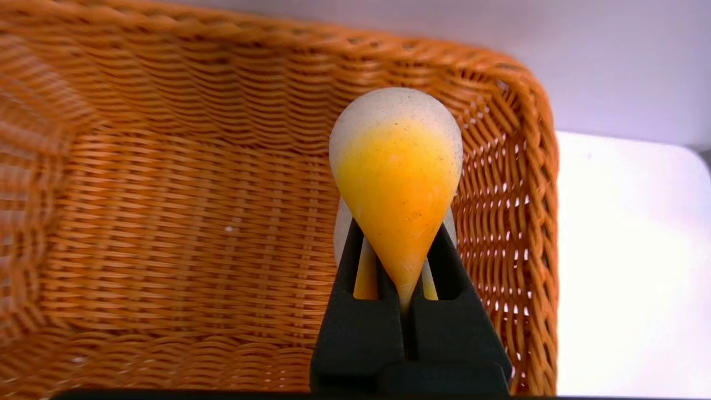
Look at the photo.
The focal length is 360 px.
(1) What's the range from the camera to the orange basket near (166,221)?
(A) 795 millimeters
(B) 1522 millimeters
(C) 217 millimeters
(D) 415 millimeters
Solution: (C) 217 millimeters
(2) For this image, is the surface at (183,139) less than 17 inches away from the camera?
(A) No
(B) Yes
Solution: (B) Yes
